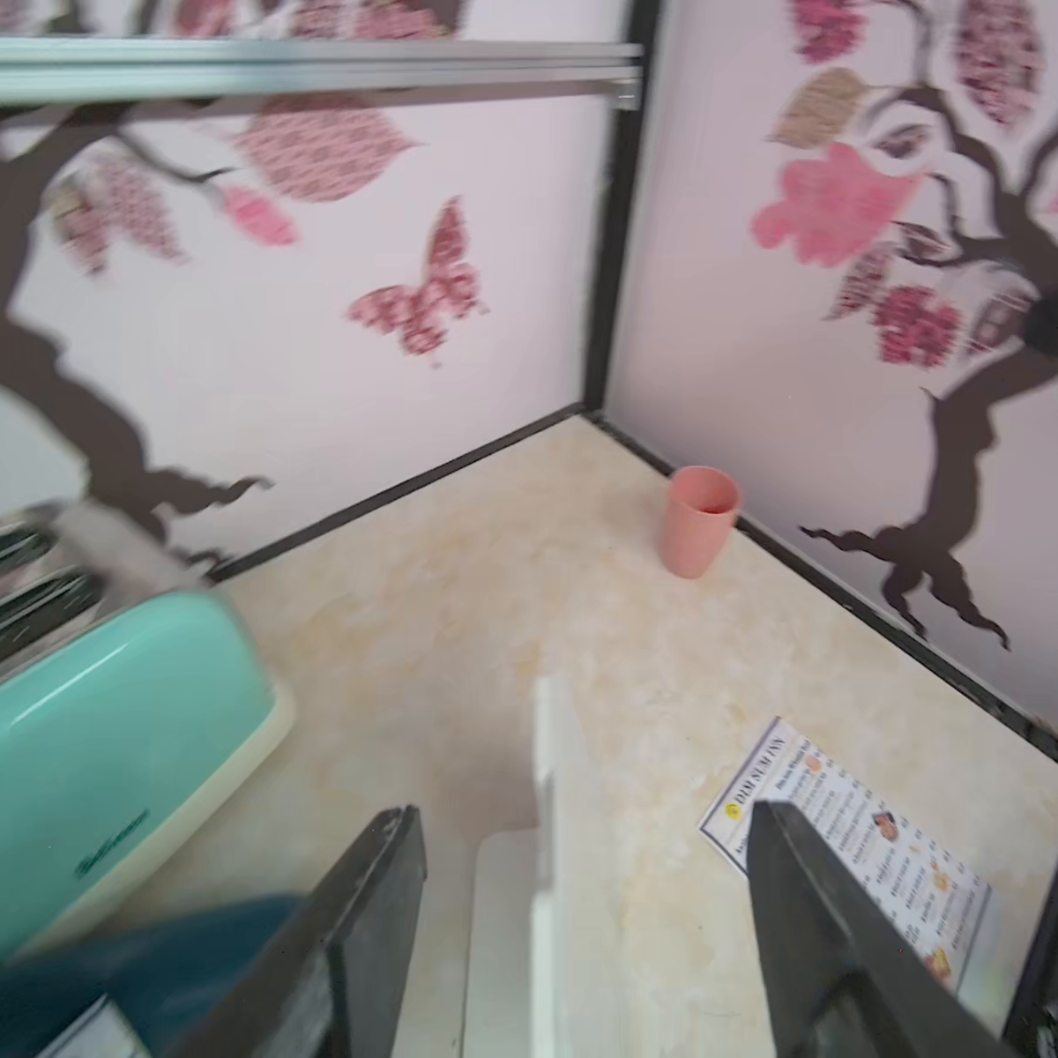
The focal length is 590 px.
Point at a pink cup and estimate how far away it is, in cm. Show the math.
Pixel: (705, 497)
Edge pixels: (665, 517), (732, 527)
Span in pixels = √((732 − 665)² + (527 − 517)²) = 68 px
True span ≈ 7.0 cm
Distance = focal length × true span / span in pixels = 590 × 7.0 / 68 = 60.7 cm
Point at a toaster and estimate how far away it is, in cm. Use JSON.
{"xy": [0, 721], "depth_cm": 30.9}
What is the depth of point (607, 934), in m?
0.378
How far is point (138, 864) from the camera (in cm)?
40.6
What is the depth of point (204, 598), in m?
0.394
